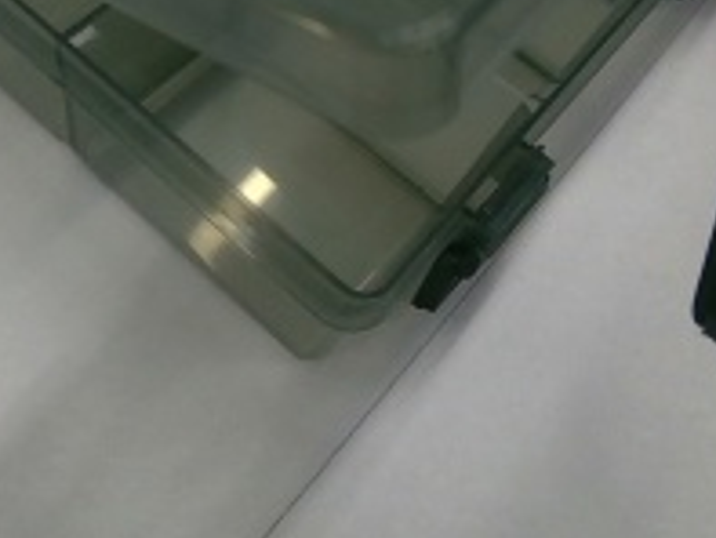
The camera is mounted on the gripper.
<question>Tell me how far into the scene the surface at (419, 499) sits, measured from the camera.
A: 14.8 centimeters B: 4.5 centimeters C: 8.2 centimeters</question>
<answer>A: 14.8 centimeters</answer>
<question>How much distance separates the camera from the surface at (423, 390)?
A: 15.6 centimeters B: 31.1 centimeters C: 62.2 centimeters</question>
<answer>A: 15.6 centimeters</answer>
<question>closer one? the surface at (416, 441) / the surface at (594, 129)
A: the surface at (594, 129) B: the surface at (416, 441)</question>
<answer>B: the surface at (416, 441)</answer>
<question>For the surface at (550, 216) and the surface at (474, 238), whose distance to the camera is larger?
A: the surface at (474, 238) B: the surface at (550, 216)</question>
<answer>B: the surface at (550, 216)</answer>
